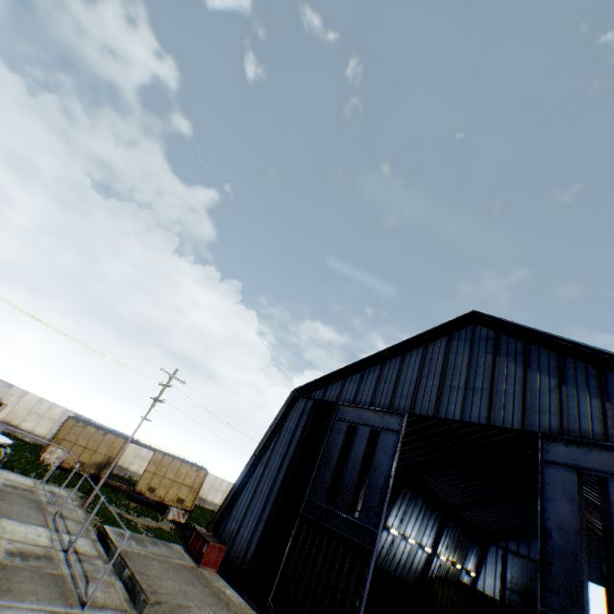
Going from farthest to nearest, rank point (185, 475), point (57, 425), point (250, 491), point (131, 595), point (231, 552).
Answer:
point (57, 425), point (185, 475), point (250, 491), point (231, 552), point (131, 595)

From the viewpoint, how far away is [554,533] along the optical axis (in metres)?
10.2

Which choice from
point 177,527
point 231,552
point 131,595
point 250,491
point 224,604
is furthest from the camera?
point 177,527

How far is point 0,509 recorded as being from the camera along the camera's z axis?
13.5 m

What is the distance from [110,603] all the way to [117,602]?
353 mm

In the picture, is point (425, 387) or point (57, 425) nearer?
point (425, 387)

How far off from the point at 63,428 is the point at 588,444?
113ft

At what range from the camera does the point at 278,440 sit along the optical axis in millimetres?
20782

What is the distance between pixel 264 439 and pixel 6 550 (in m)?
13.0

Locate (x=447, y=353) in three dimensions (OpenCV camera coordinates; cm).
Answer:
(786, 267, 1716)

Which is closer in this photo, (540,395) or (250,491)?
(540,395)

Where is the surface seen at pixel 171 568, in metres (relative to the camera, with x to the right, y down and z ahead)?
(-6.39, 12.42, 14.49)

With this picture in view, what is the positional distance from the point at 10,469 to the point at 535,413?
97.9ft

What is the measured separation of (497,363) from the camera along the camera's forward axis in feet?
49.6

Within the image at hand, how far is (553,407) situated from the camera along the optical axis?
41.3 ft

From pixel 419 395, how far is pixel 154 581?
14.4m

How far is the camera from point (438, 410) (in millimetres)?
15417

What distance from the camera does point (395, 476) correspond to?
30990 millimetres

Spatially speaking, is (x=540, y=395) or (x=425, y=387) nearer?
(x=540, y=395)

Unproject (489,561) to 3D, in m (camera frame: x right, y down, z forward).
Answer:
(26.75, 37.51, 44.79)

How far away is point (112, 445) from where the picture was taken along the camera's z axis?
87.1 ft

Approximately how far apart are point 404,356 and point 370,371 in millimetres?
2337

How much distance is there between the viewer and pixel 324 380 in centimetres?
2157
